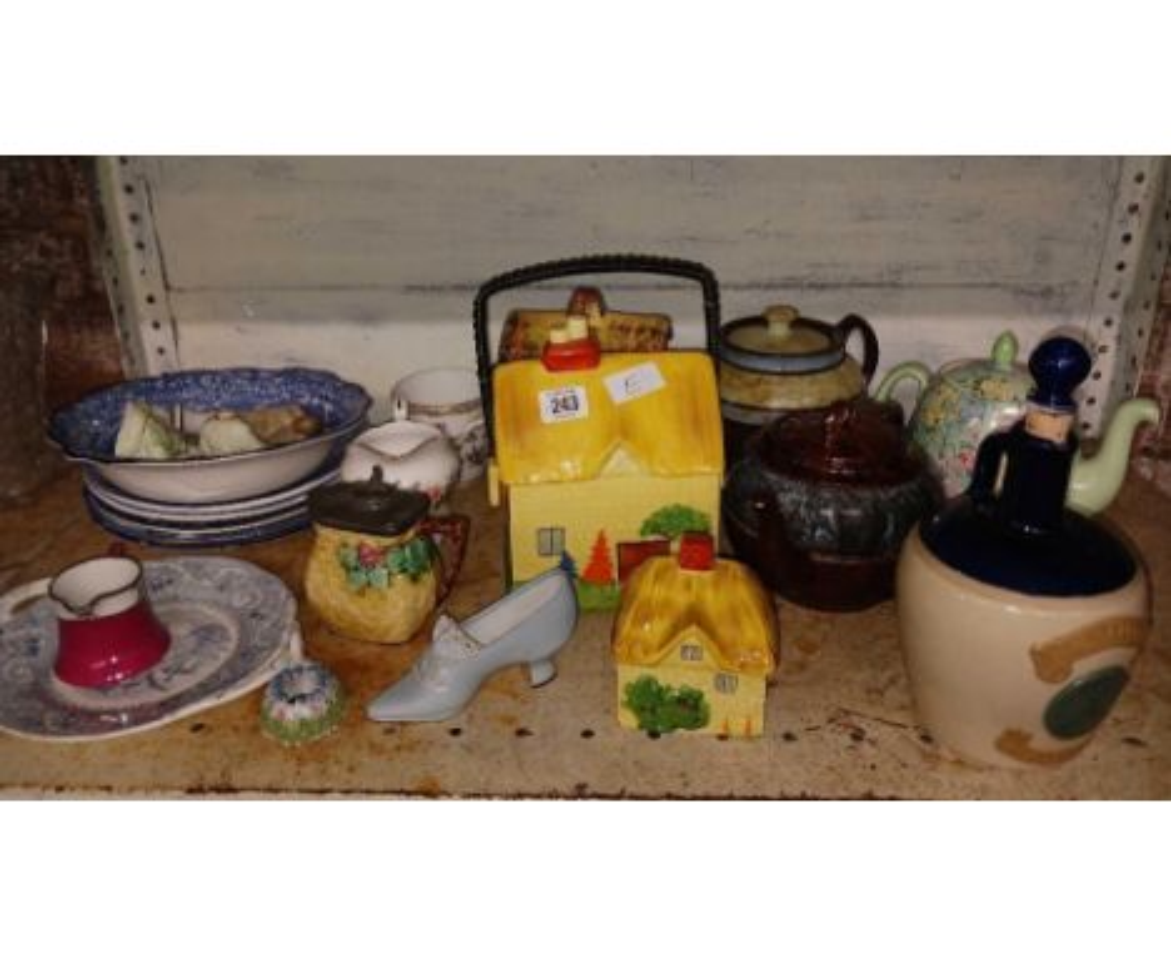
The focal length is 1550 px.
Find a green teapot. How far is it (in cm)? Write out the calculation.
Position in the image: (1002, 409)
Endpoints: (879, 386), (1129, 456)
Size in pixels = √((1129 − 879)² + (456 − 386)²) = 260 px
True size ≈ 19.2 cm
Depth = focal length × true size ÷ size in pixels = 1550 × 19.2 ÷ 260 = 114.5 cm
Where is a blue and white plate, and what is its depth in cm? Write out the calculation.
Position in the image: (211, 509)
Endpoints: (98, 501), (336, 479)
Size in pixels = √((336 − 98)² + (501 − 479)²) = 239 px
True size ≈ 18.1 cm
Depth = focal length × true size ÷ size in pixels = 1550 × 18.1 ÷ 239 = 117.4 cm
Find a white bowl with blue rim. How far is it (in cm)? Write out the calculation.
Position in the image: (206, 396)
Endpoints: (53, 441), (364, 416)
Size in pixels = √((364 − 53)² + (441 − 416)²) = 312 px
True size ≈ 24.4 cm
Depth = focal length × true size ÷ size in pixels = 1550 × 24.4 ÷ 312 = 121.2 cm
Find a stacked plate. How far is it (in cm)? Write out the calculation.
Position in the image: (203, 514)
Endpoints: (93, 516), (336, 479)
Size in pixels = √((336 − 93)² + (516 − 479)²) = 246 px
True size ≈ 18.6 cm
Depth = focal length × true size ÷ size in pixels = 1550 × 18.6 ÷ 246 = 117.2 cm
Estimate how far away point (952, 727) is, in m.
0.965
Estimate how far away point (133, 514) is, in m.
1.172
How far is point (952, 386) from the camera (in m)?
1.162
